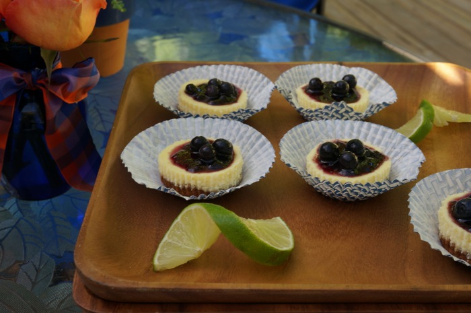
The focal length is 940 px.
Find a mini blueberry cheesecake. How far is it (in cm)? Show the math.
Pixel: (200, 165)
Edges: (159, 167), (243, 163)
Apparent span = √((243 − 159)² + (167 − 163)²) = 84 px
Real span ≈ 5.5 cm
Depth = focal length × real span ÷ apparent span = 940 × 5.5 ÷ 84 = 61.5 cm
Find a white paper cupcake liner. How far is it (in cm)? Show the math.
Pixel: (191, 129)
Edges: (121, 153), (272, 148)
Apparent span = √((272 − 121)² + (153 − 148)²) = 151 px
Real span ≈ 10.3 cm
Depth = focal length × real span ÷ apparent span = 940 × 10.3 ÷ 151 = 64.1 cm
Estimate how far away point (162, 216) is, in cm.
58.5
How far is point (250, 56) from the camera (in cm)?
82.6
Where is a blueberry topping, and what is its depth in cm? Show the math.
Pixel: (348, 157)
Edges: (318, 155), (385, 159)
Apparent span = √((385 − 318)² + (159 − 155)²) = 67 px
Real span ≈ 4.4 cm
Depth = focal length × real span ÷ apparent span = 940 × 4.4 ÷ 67 = 61.7 cm
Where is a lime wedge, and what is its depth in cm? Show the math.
Pixel: (231, 226)
Edges: (163, 238), (292, 235)
Apparent span = √((292 − 163)² + (238 − 235)²) = 129 px
Real span ≈ 7.4 cm
Depth = focal length × real span ÷ apparent span = 940 × 7.4 ÷ 129 = 53.9 cm
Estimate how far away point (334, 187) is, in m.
0.589
